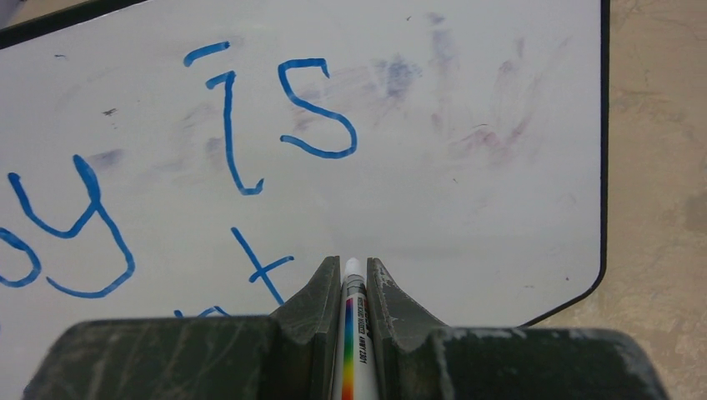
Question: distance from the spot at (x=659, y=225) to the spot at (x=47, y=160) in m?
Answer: 0.445 m.

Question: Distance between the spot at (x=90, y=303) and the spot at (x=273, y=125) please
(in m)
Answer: 0.130 m.

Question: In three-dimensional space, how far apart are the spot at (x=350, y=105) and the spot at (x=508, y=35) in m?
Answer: 0.093 m.

